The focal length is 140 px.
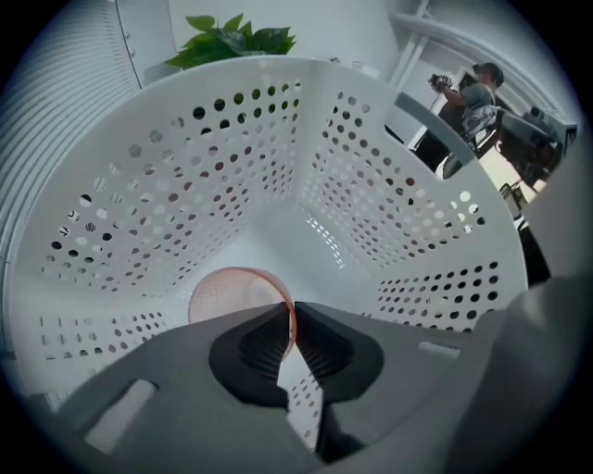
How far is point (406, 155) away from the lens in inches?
3.91

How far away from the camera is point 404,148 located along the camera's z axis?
97 mm

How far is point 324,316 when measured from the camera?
0.081 meters

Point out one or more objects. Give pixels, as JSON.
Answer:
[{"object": "white perforated basket", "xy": [232, 168]}, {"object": "pink see-thru cup", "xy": [232, 288]}]

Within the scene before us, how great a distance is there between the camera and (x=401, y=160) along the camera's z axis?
4.17 inches
